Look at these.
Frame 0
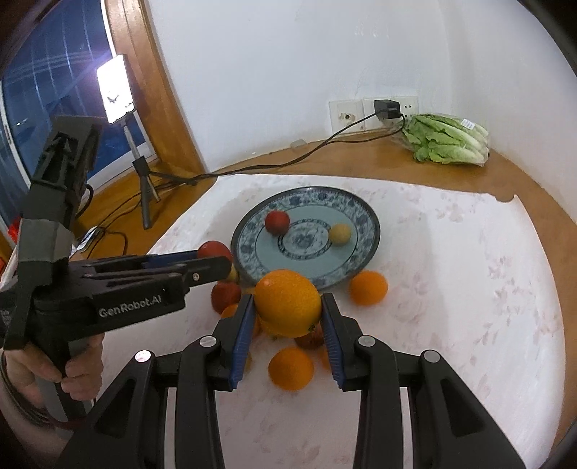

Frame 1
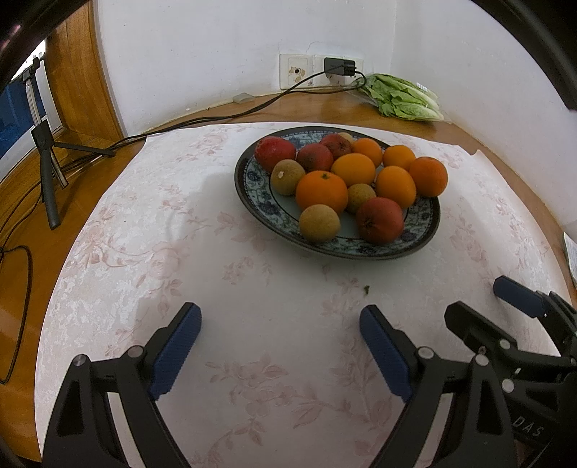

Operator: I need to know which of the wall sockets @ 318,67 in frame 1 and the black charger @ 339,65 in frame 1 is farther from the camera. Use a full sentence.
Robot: As for the wall sockets @ 318,67 in frame 1 and the black charger @ 339,65 in frame 1, the farther away is the wall sockets.
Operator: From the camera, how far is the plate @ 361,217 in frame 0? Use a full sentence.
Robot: The plate @ 361,217 in frame 0 is at a depth of 26.1 centimetres.
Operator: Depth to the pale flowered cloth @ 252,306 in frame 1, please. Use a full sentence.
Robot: The distance between the lens and the pale flowered cloth @ 252,306 in frame 1 is 12.0 centimetres.
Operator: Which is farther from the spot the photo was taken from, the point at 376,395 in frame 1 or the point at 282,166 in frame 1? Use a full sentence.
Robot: Of the pair the point at 376,395 in frame 1 and the point at 282,166 in frame 1, the one farther out is the point at 282,166 in frame 1.
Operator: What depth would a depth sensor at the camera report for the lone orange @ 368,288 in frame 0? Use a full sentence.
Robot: Judging by eye, the lone orange @ 368,288 in frame 0 is 17.9 centimetres from the camera.
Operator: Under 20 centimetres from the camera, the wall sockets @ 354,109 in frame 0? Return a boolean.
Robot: false
